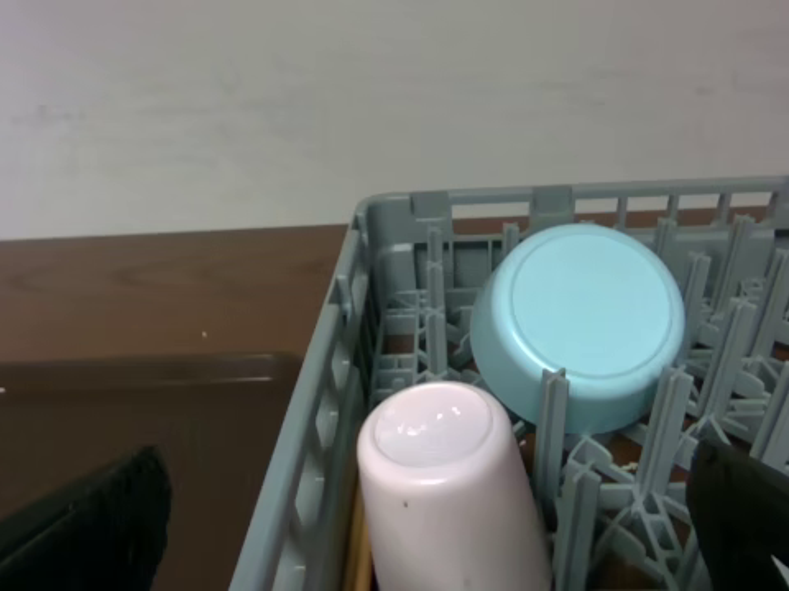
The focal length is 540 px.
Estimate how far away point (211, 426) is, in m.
0.341
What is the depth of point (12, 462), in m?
0.324
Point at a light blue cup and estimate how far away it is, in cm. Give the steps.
Position in the image: (579, 306)
Endpoints: (527, 420), (623, 235)
Size in pixels = sqrt((623 - 527)^2 + (420 - 235)^2) = 208 px
True size ≈ 10.9 cm
Distance = focal length * true size / size in pixels = 540 * 10.9 / 208 = 28.3 cm
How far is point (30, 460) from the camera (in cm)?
32.4
